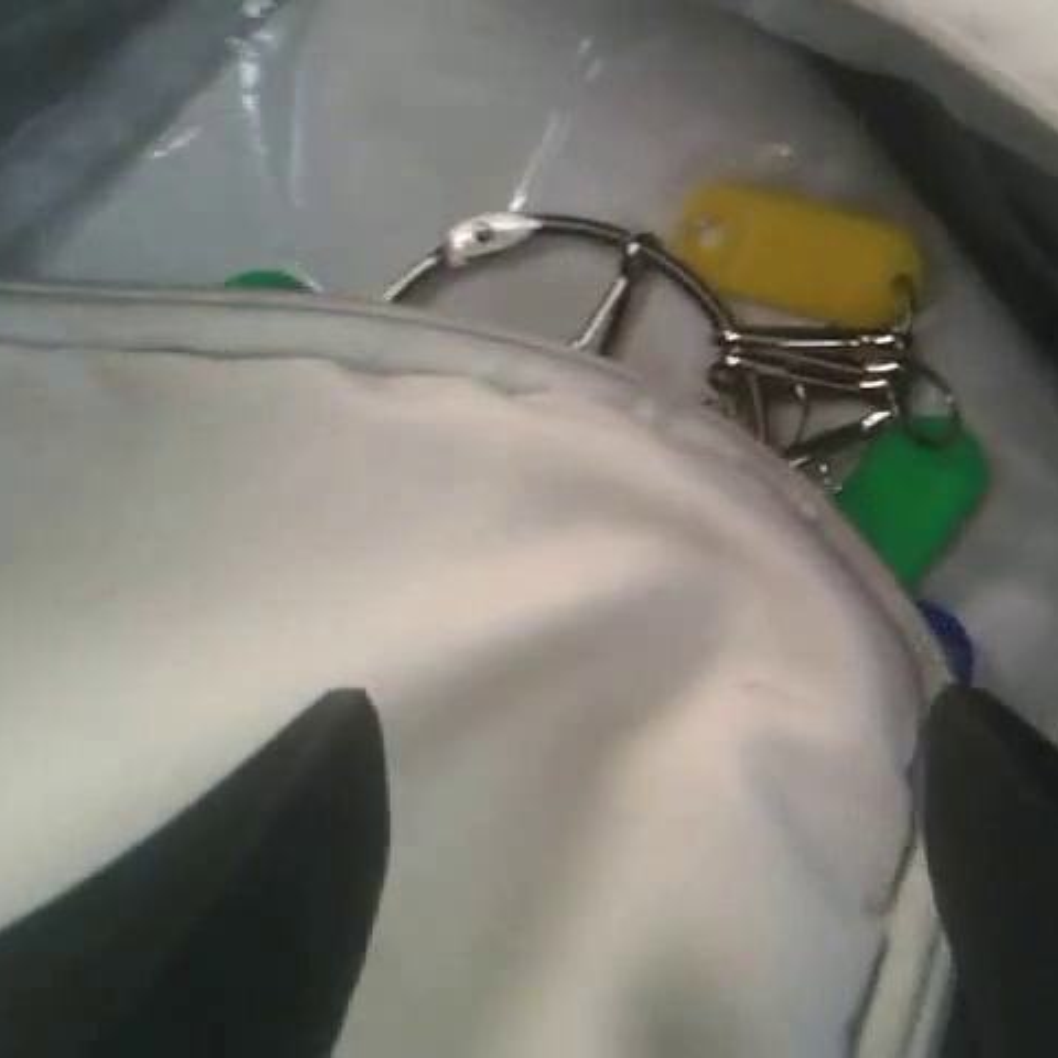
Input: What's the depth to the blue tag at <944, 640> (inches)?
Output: ~7.8 in
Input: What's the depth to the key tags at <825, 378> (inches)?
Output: ~8.0 in
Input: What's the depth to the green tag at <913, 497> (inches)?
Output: ~8.0 in
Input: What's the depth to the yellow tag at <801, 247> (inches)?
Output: ~7.9 in
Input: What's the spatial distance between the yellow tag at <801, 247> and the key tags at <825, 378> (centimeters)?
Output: ~2.4 cm
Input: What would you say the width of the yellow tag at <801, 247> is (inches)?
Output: ~0.9 in
